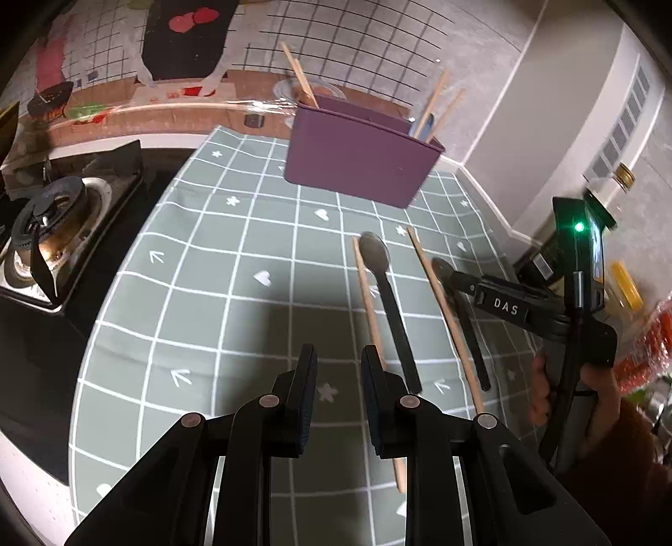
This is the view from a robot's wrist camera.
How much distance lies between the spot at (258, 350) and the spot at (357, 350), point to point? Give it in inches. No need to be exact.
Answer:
3 inches.
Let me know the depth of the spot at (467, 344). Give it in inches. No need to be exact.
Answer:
9 inches.
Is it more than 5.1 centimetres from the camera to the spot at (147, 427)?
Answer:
Yes.
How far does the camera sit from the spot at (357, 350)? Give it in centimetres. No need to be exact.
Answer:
19 centimetres.
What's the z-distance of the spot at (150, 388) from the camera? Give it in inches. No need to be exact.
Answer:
5 inches.
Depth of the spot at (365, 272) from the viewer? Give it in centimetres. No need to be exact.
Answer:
24 centimetres.
